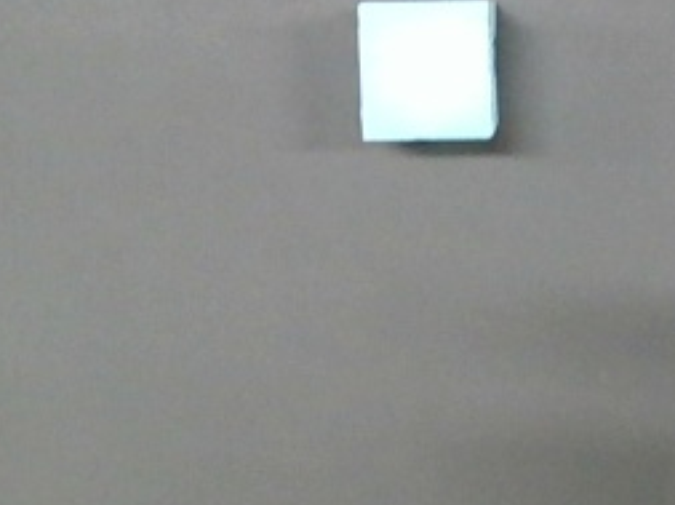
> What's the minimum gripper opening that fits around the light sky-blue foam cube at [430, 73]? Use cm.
Approximately 6.0 cm
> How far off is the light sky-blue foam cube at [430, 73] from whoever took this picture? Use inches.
Approximately 18.2 in
